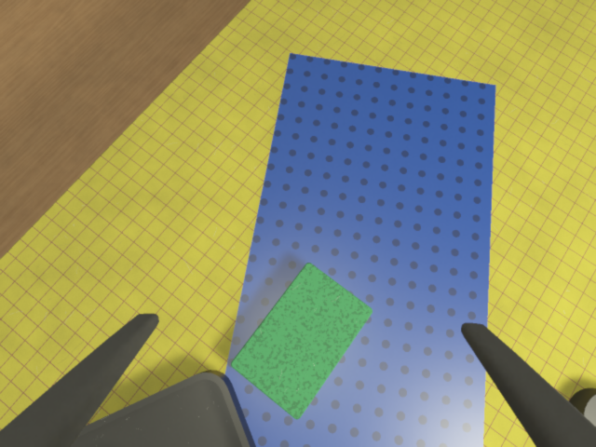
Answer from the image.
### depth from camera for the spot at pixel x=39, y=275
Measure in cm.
36.9 cm

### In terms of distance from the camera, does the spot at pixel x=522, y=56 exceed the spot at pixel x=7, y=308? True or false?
true

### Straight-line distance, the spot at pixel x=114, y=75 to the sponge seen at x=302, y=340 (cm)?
117.6 cm

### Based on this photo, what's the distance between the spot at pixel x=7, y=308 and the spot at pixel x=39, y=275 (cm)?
3.8 cm

